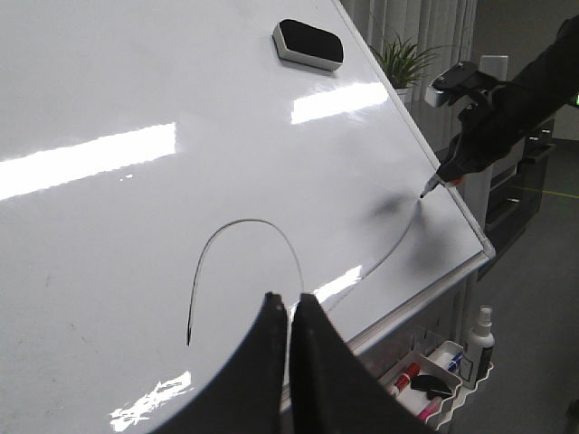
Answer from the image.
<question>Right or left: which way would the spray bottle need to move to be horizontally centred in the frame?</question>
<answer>left</answer>
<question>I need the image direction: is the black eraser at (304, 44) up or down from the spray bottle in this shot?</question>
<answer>up</answer>
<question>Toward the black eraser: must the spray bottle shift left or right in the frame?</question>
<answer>left</answer>
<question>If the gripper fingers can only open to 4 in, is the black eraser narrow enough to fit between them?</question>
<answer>yep</answer>
